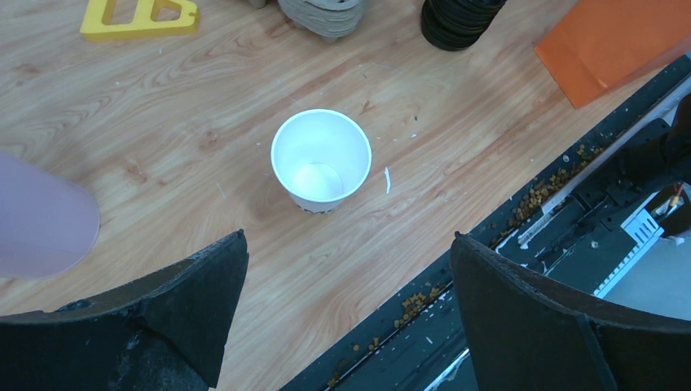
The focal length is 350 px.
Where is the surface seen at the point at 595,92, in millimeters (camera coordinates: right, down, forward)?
(325, -142, 465)

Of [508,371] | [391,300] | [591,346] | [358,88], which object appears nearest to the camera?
[591,346]

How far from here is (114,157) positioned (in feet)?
1.295

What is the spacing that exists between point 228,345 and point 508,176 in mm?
389

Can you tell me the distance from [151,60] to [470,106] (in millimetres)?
414

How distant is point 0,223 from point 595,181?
620 millimetres

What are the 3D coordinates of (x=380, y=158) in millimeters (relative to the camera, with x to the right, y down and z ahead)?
(35, -50, 439)

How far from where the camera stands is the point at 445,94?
1.564 ft

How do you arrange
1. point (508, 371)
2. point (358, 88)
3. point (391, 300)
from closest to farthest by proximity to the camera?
point (508, 371) → point (391, 300) → point (358, 88)

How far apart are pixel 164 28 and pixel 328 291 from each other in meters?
0.376

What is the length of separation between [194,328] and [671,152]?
0.513 metres

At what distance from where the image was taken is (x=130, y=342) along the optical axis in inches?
2.72

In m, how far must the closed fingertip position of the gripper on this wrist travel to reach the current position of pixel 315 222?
0.261

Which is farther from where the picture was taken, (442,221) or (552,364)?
(442,221)

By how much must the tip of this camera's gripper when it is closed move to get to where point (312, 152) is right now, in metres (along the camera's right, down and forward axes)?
(-0.042, -0.069, 0.242)

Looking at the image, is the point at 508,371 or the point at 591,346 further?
the point at 508,371

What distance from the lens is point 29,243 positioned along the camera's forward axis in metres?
0.288

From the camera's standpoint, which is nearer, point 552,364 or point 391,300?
point 552,364

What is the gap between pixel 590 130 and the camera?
49.9 cm

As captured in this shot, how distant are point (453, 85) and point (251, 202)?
311mm

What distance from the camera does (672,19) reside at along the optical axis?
0.358 metres

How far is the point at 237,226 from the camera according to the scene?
0.394m

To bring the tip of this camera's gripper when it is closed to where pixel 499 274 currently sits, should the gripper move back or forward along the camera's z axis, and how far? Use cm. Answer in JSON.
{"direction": "back", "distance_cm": 4.9}

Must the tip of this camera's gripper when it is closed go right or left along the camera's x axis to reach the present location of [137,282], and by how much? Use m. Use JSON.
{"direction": "left", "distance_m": 0.055}

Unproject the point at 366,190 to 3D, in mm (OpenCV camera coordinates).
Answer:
(17, -10, 426)

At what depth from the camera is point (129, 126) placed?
406 mm

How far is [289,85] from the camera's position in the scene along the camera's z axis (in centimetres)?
44.8
